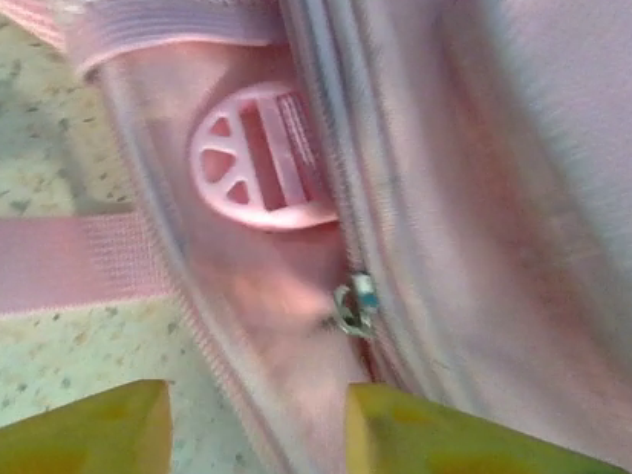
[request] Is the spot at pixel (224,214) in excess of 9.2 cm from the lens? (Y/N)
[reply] Y.
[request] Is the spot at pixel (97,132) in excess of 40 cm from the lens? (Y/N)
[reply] N.
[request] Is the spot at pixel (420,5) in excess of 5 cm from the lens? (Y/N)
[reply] Y.
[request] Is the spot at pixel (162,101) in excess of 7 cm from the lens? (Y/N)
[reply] Y.
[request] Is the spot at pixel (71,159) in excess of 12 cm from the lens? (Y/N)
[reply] Y.
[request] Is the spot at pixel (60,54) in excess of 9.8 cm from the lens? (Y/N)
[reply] Y.
